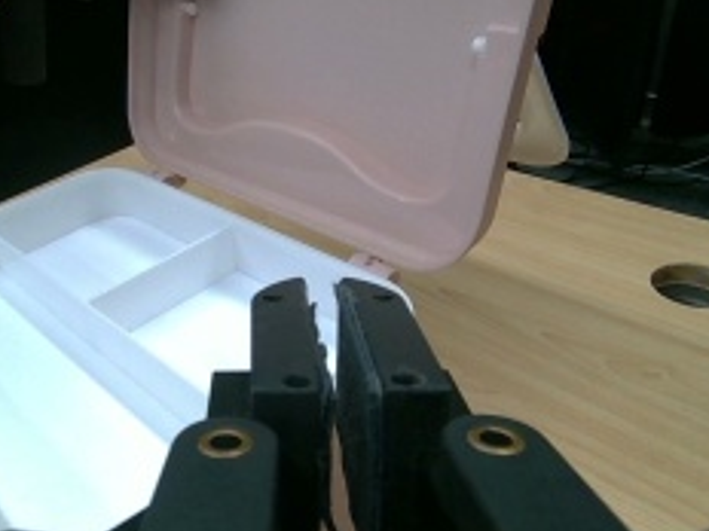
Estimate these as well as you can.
(1) Please determine how far apart the surface at 187,291 and the surface at 692,263 are. Measure in cm. Return JSON.
Solution: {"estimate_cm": 34.9}
(2) Please determine how far apart the surface at 646,410 and the surface at 594,154 are. Measure in cm. Return JSON.
Solution: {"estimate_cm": 182.2}
(3) Please determine how far apart the surface at 661,419 and the surface at 447,294 are. Measure in cm. Return JSON.
Solution: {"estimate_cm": 14.8}
(4) Give me the range from the camera to the surface at 646,410. Measure in cm. Return JSON.
Solution: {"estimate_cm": 36.2}
(5) Compare the surface at 609,117 with the surface at 187,291: which one is closer to the camera? Return JSON.
Solution: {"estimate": "surface at 187,291"}
(6) Now determine: the surface at 661,419 or the surface at 692,263, which is farther from the camera? Return JSON.
Solution: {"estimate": "surface at 692,263"}
(7) Camera-wise, the surface at 594,154 or the surface at 447,294, which is closer? Return JSON.
Solution: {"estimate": "surface at 447,294"}
